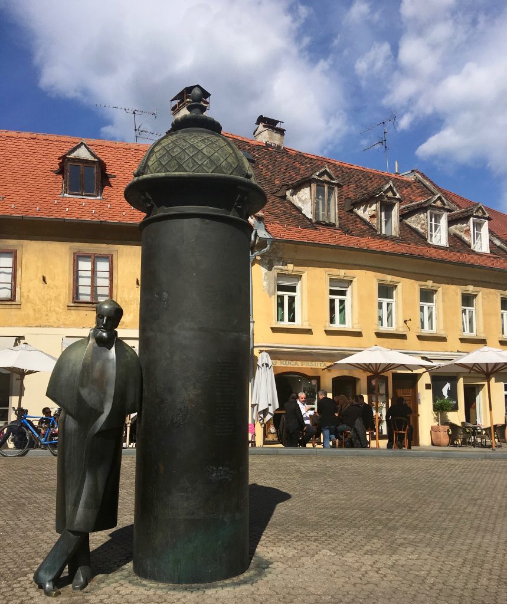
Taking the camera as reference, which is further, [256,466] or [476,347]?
[476,347]

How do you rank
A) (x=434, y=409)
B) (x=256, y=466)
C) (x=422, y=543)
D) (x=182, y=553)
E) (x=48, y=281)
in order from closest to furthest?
(x=182, y=553) → (x=422, y=543) → (x=256, y=466) → (x=48, y=281) → (x=434, y=409)

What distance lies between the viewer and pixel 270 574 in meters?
5.36

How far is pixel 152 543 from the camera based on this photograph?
520 cm

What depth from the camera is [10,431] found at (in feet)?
49.6

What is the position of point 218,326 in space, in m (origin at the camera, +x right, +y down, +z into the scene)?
(-0.28, 0.20, 5.50)

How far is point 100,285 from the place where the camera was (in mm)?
21047

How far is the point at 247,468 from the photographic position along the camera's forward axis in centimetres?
565

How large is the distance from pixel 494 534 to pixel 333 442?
36.7 ft

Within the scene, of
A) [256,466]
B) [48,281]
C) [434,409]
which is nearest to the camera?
[256,466]

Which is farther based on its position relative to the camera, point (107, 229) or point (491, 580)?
point (107, 229)

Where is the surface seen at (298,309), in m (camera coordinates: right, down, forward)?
(1.53, 0.27, 22.92)

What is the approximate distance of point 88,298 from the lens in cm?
2097

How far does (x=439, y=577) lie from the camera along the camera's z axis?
534 cm

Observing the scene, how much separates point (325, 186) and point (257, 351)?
7222 mm

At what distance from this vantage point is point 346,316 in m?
23.9

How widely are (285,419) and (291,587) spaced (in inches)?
475

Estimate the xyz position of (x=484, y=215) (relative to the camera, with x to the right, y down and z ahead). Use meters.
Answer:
(9.84, -3.69, 29.11)

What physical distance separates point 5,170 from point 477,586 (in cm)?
2090

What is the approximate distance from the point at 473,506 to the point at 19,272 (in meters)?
15.7

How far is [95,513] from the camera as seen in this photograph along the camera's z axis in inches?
194

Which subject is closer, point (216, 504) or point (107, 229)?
point (216, 504)

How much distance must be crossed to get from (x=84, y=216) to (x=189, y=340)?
1656cm
